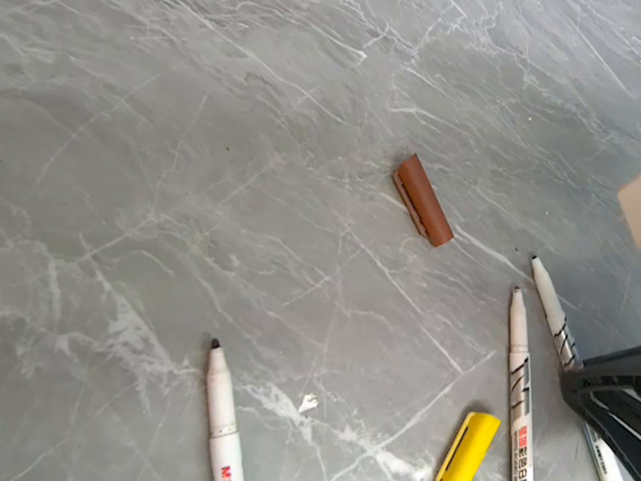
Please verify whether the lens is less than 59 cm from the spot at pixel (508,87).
Yep.
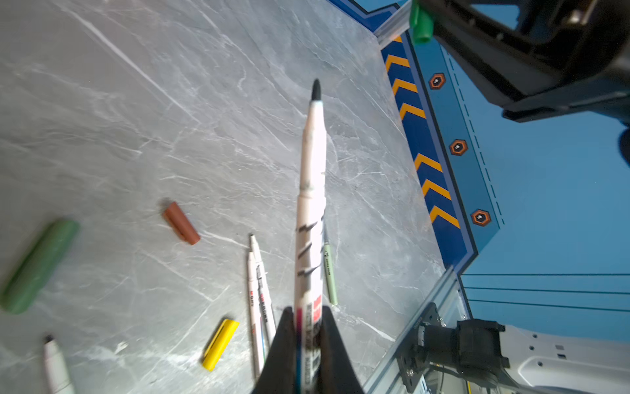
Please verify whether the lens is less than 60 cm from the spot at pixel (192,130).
Yep.
